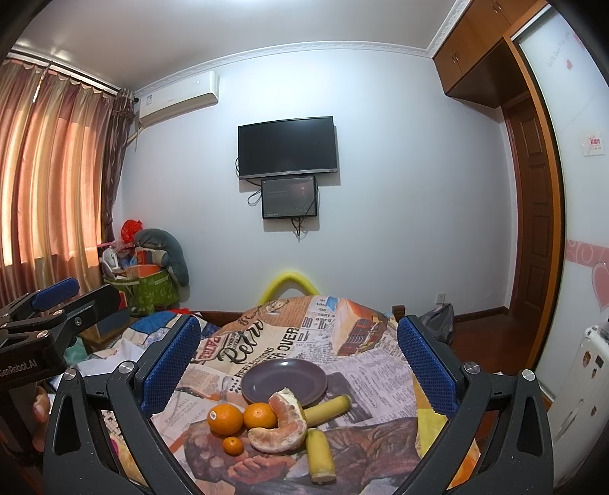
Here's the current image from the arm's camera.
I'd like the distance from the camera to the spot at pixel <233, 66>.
62.1 in or so.
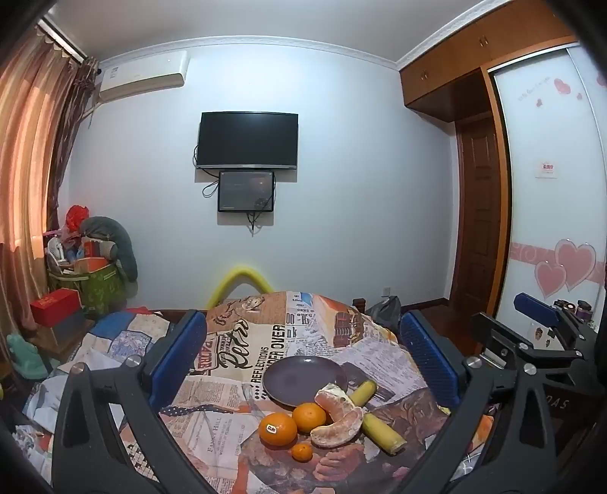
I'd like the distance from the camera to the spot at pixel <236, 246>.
65.5 in or so.
